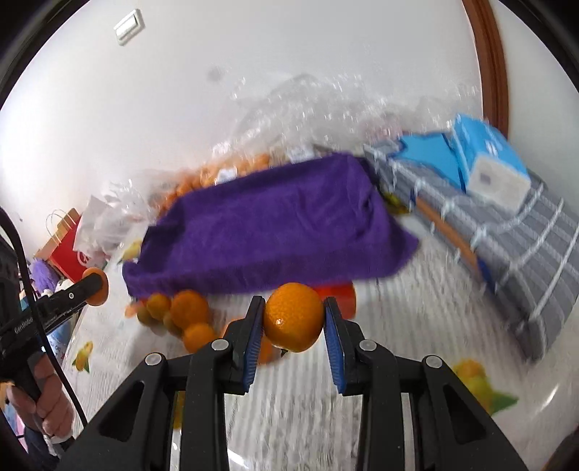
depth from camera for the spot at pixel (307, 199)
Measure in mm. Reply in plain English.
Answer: Along the camera's viewing axis, the spot at pixel (307, 199) is 309 mm out.
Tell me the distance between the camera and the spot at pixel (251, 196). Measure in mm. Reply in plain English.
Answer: Along the camera's viewing axis, the spot at pixel (251, 196) is 367 mm out.
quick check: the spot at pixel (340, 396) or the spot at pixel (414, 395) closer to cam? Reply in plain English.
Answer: When the spot at pixel (340, 396) and the spot at pixel (414, 395) are compared by distance to the camera, the closer is the spot at pixel (414, 395).
